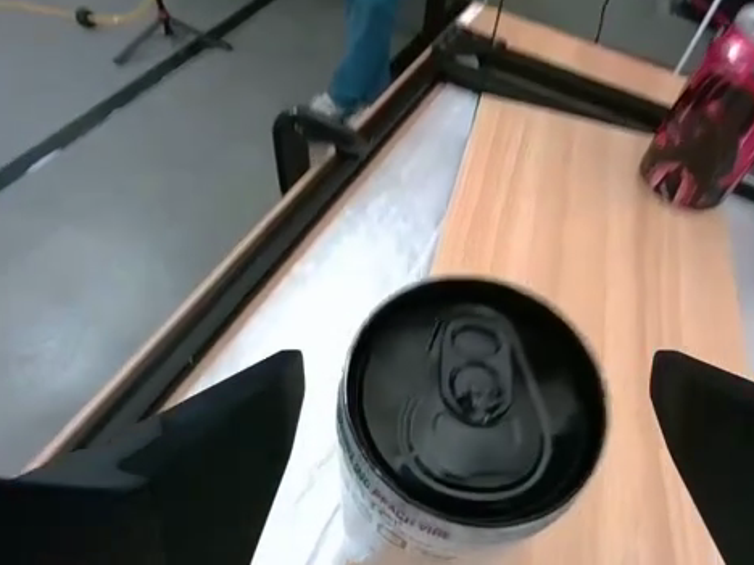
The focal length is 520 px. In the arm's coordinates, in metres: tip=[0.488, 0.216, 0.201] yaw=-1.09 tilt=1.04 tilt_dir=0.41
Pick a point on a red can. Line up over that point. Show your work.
Red can: at (719, 105)
Spot straight below the gripper: (473, 372)
Error right in the image ≈ 0.176 m
Error up in the image ≈ 0.225 m
Image right, in the arm's axes = (cos(yaw), sin(yaw)) = (cos(-1.09), sin(-1.09)) = (0.462, -0.887)
Image up, in the arm's axes = (-sin(yaw), cos(yaw)) = (0.887, 0.462)
Move = error right * image right + error up * image up = 0.176 * (0.462, -0.887) + 0.225 * (0.887, 0.462) = (0.281, -0.052) m
New position = tip + move = (0.488, 0.216) + (0.281, -0.052) = (0.769, 0.164) m
Length of the move = sqrt(0.281^2 + (-0.052)^2) = 0.286 m
Already lined up (within 0.02 m)? 0.286 >= 0.02, so no
